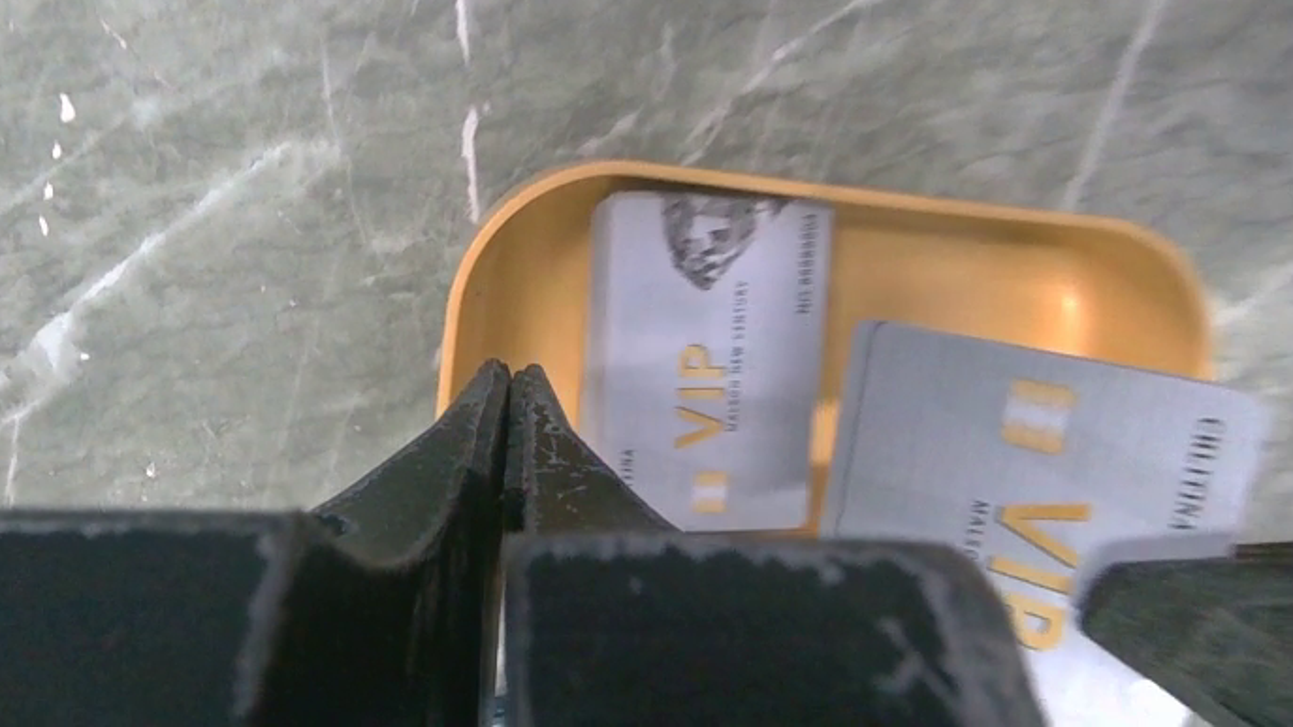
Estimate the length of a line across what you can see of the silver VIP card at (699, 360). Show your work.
True span ≈ 5.9 cm
Edge pixels: (586, 352), (818, 369)
Span in the image = √((818 − 586)² + (369 − 352)²) = 233 px
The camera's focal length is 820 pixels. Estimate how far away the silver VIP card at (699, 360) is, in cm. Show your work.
Distance = focal length × true span / span in the image = 820 × 5.9 / 233 = 20.8 cm
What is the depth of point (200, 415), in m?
0.220
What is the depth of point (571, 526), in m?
0.076
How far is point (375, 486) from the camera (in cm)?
8.8
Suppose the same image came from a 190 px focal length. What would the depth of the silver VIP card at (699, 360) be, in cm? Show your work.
Distance = focal length × true span / span in the image = 190 × 5.9 / 233 = 4.8 cm
